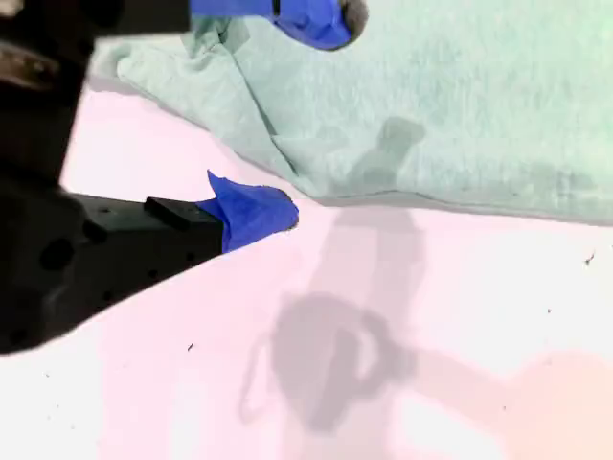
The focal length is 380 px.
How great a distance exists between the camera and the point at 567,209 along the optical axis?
100 mm

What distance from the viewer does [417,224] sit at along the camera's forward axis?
0.12 m

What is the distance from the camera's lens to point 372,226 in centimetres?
13.5

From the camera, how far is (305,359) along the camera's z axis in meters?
0.14

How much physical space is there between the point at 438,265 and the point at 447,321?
0.02 metres

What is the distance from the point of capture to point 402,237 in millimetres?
127

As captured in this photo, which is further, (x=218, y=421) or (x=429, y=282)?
(x=218, y=421)

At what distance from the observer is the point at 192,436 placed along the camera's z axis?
0.17 m

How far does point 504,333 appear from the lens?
10.5cm

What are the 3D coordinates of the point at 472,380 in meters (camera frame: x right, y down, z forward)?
(0.047, 0.042, 0.108)

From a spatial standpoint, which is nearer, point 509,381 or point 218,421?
point 509,381

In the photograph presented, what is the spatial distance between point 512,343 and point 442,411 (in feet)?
0.10

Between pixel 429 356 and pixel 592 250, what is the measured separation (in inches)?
2.07

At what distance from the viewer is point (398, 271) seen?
0.13m

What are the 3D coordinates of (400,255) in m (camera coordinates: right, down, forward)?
(0.031, 0.007, 0.127)

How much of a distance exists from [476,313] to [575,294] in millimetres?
25

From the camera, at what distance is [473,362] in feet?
0.35

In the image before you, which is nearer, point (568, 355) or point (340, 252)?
point (568, 355)

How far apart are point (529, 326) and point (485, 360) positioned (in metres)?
0.02

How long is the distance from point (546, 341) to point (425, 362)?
0.03 meters

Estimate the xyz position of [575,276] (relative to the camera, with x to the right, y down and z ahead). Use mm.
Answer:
(69, 11, 97)
